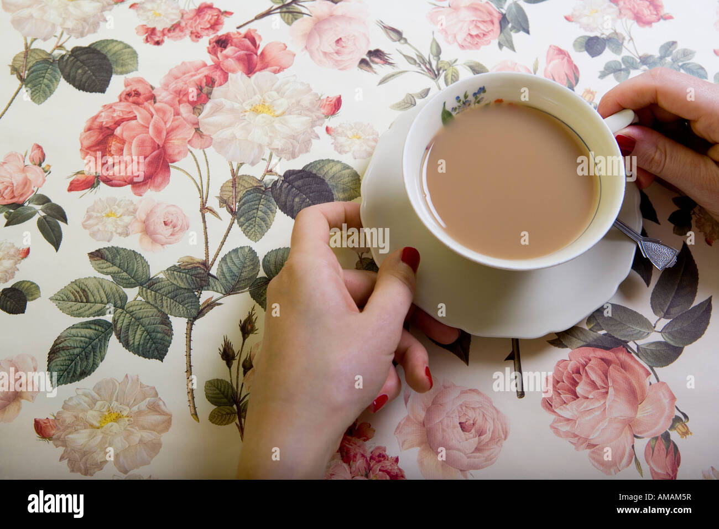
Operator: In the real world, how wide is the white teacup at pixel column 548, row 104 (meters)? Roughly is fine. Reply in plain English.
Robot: For the white teacup at pixel column 548, row 104, the width is 0.09 m.
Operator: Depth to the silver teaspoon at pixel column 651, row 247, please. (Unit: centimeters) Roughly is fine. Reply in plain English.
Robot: The distance between the lens and the silver teaspoon at pixel column 651, row 247 is 30 cm.
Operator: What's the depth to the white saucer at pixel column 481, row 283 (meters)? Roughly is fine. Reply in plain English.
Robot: From the lens, the white saucer at pixel column 481, row 283 is about 0.28 m away.
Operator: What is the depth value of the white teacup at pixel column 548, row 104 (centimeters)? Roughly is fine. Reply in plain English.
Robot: The distance between the lens and the white teacup at pixel column 548, row 104 is 28 cm.
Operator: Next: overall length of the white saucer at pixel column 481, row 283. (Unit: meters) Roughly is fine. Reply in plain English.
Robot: The true length of the white saucer at pixel column 481, row 283, not its pixel size, is 0.13 m.
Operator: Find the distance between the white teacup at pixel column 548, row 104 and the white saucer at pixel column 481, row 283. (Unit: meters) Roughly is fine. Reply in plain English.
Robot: distance from the white teacup at pixel column 548, row 104 to the white saucer at pixel column 481, row 283 is roughly 0.10 m
